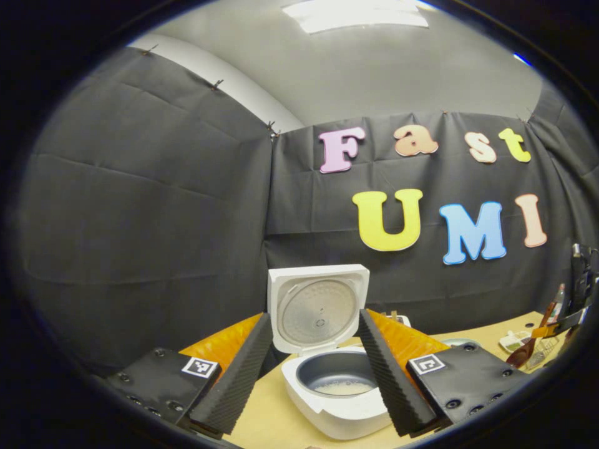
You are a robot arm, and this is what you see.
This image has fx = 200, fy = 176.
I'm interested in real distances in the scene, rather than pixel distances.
how far the spot at x=204, y=151 from the spot at x=316, y=165
=> The distance is about 68.4 cm.
what depth is the spot at x=331, y=242 at
=> The camera is 104.2 cm from the spot at x=331, y=242.
Camera distance of the spot at x=226, y=365?
=> Roughly 7.0 cm from the viewpoint.
Which is nearest the camera out of the spot at x=372, y=90 and the spot at x=316, y=165?
=> The spot at x=316, y=165, it seems.
From where the camera stands, is the spot at x=211, y=138 or the spot at x=267, y=253 closer?
=> The spot at x=211, y=138 is nearer.
How far does the spot at x=204, y=151 lie from the point of view of this shot?
=> It's roughly 88.3 cm from the lens.
